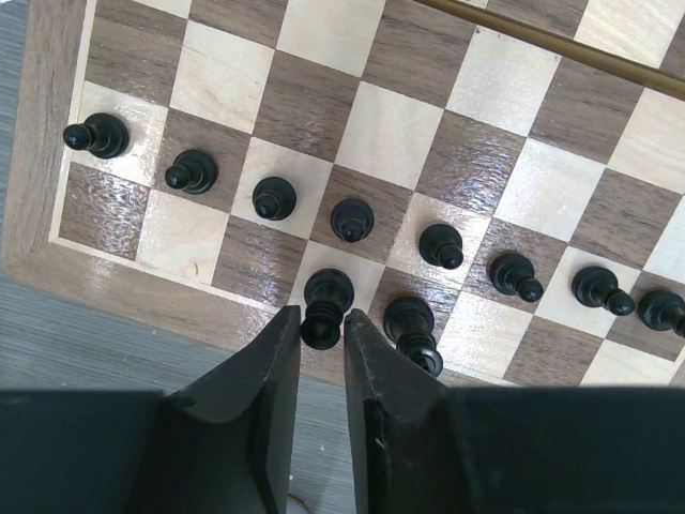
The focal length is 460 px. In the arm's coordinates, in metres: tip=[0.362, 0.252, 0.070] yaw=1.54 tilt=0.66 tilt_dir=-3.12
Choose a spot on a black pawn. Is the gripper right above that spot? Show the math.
Black pawn: at (99, 136)
Spot straight below the gripper: (319, 318)
Error right in the picture ≈ -0.075 m
Error up in the picture ≈ 0.059 m
Picture right, in the arm's axes = (cos(yaw), sin(yaw)) = (cos(1.54), sin(1.54)) = (0.031, 1.000)
Picture up, in the arm's axes = (-sin(yaw), cos(yaw)) = (-1.000, 0.031)
Move = error right × picture right + error up × picture up = -0.075 × (0.031, 1.000) + 0.059 × (-1.000, 0.031) = (-0.061, -0.073) m
Target = tip + move = (0.362, 0.252) + (-0.061, -0.073) = (0.301, 0.179) m
Length of the move = √((-0.061)² + (-0.073)²) = 0.095 m
Lined up (within 0.02 m)? 0.095 ≥ 0.02, so no
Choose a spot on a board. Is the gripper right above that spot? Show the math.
Board: at (373, 101)
Spot straight below the gripper: (319, 318)
Error right in the picture ≈ 0.017 m
Error up in the picture ≈ 0.071 m
Picture right, in the arm's axes = (cos(yaw), sin(yaw)) = (cos(1.54), sin(1.54)) = (0.031, 1.000)
Picture up, in the arm's axes = (-sin(yaw), cos(yaw)) = (-1.000, 0.031)
Move = error right × picture right + error up × picture up = 0.017 × (0.031, 1.000) + 0.071 × (-1.000, 0.031) = (-0.070, 0.019) m
Target = tip + move = (0.362, 0.252) + (-0.070, 0.019) = (0.292, 0.271) m
Length of the move = √((-0.070)² + 0.019²) = 0.073 m
Lined up (within 0.02 m)? 0.073 ≥ 0.02, so no
